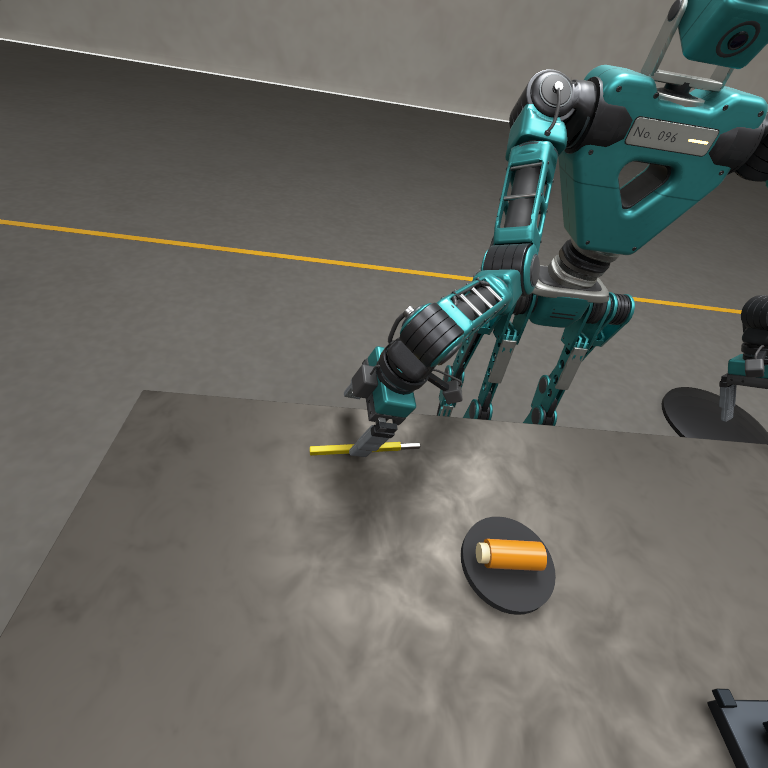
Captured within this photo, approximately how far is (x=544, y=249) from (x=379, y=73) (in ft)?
16.126

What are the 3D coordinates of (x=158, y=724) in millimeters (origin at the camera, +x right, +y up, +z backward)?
(-210, -317, -381)

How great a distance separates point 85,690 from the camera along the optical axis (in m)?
0.391

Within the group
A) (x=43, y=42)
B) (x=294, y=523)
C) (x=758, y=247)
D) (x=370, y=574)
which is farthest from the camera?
(x=43, y=42)

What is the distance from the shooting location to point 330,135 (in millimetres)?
4759

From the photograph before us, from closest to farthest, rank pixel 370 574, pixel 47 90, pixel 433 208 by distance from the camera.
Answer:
pixel 370 574
pixel 433 208
pixel 47 90

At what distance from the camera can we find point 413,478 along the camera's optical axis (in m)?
0.609

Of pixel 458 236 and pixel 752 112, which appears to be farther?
pixel 458 236

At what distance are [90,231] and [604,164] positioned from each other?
9.627 ft

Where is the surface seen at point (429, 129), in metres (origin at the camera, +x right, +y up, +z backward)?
(0.622, 3.477, -5.598)

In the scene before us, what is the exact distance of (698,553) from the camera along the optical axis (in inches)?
23.03

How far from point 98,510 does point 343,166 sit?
4.242 meters

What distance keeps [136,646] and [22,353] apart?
1947 millimetres

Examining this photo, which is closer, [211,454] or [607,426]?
[211,454]

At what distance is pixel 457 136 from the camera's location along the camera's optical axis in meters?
5.535

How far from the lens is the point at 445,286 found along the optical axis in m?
2.687

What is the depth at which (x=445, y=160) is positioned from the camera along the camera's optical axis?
184.20 inches

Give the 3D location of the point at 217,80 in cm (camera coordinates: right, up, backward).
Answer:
(-241.4, 440.1, -594.2)

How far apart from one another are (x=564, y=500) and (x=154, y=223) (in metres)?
3.069

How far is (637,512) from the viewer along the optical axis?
0.620 metres

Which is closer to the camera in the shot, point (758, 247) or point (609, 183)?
point (609, 183)

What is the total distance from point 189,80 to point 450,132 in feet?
12.165

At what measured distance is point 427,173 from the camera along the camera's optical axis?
4.266 m
